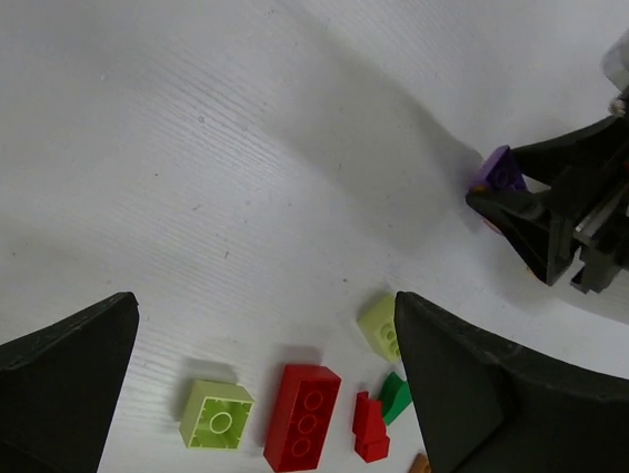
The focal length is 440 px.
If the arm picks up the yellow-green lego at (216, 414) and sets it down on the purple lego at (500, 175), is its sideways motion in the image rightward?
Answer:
yes
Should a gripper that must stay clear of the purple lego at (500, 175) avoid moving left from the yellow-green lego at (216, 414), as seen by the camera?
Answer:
no
